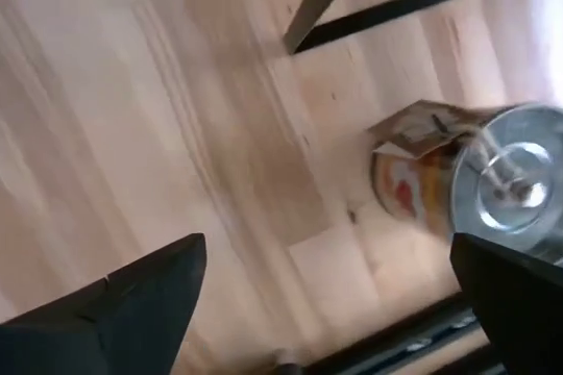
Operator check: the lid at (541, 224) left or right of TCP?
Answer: Right!
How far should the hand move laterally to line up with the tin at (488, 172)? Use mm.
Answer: My estimate is 69 mm right.
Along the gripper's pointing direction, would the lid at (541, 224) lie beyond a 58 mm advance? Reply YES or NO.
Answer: NO
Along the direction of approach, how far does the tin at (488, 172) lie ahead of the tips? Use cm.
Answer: About 4.2 cm.
